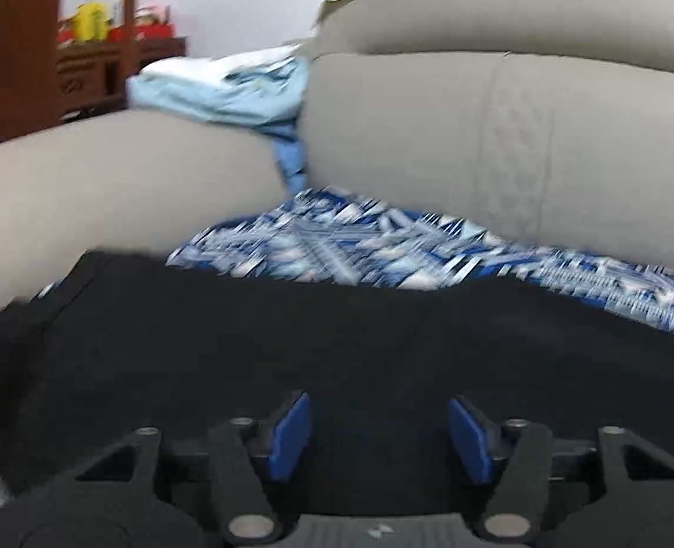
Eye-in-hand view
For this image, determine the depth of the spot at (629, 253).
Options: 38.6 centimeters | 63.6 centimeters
38.6 centimeters
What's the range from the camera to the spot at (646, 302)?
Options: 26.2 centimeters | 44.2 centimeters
26.2 centimeters
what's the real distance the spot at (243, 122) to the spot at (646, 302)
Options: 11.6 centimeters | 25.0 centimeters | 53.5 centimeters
53.5 centimeters
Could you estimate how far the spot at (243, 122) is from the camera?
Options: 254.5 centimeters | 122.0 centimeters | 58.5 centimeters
58.5 centimeters
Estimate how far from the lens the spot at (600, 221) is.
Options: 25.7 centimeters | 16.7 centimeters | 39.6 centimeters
39.6 centimeters
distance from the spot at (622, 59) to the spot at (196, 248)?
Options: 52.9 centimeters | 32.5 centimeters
52.9 centimeters
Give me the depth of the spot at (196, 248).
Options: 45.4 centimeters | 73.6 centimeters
45.4 centimeters
